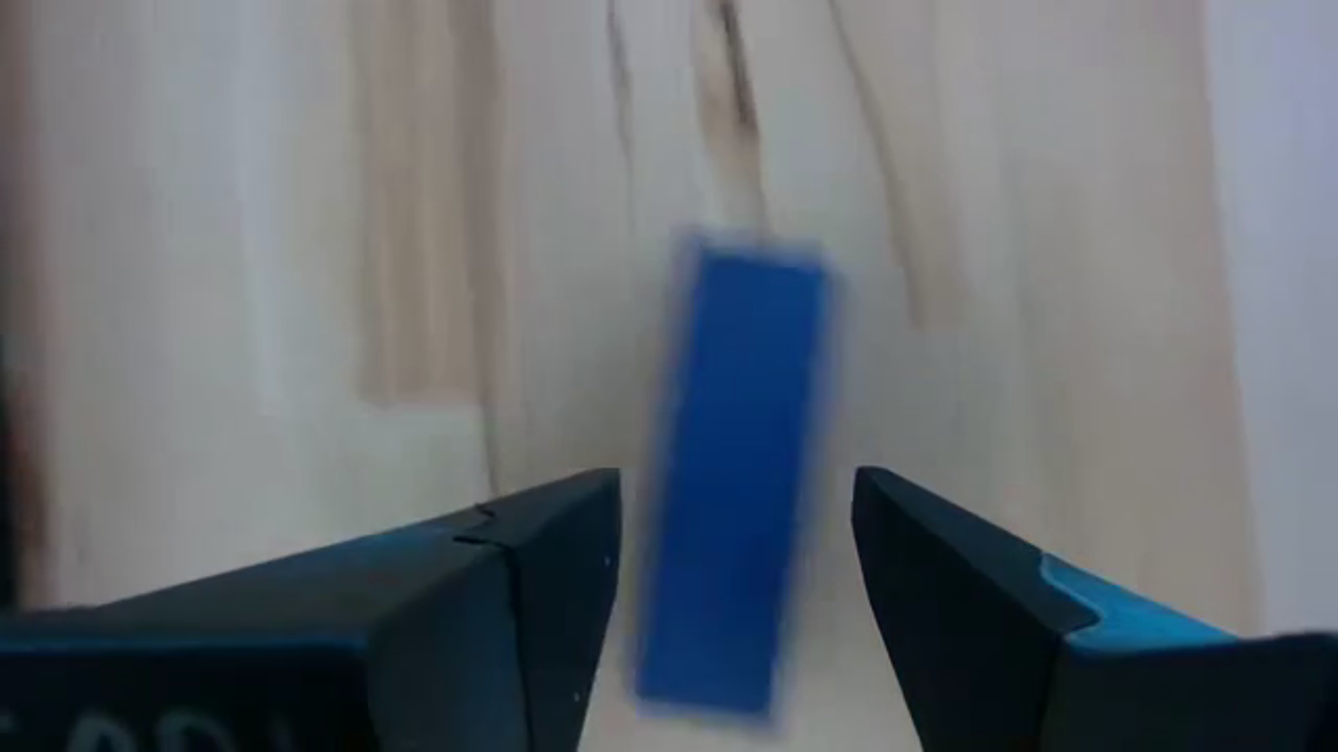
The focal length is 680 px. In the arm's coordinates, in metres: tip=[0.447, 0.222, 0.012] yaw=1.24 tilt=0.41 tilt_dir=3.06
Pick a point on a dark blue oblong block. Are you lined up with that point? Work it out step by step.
Dark blue oblong block: pixel (730, 491)
Where the gripper would land: (739, 494)
Offset right in the picture ~ -0.001 m
Offset up in the picture ~ 0.001 m
Picture right, in the arm's axes = (cos(yaw), sin(yaw)) = (cos(1.24), sin(1.24)) = (0.325, 0.946)
Picture up, in the arm's axes = (-sin(yaw), cos(yaw)) = (-0.946, 0.325)
Move = offset right * picture right + offset up * picture up = -0.001 * (0.325, 0.946) + 0.001 * (-0.946, 0.325) = (-0.001, -0.001) m
Goal = tip + move = (0.447, 0.222) + (-0.001, -0.001) = (0.446, 0.221) m
Length of the move = sqrt((-0.001)**2 + (-0.001)**2) = 0.001 m
Lined up (within 0.02 m)? 0.001 < 0.02, so yes
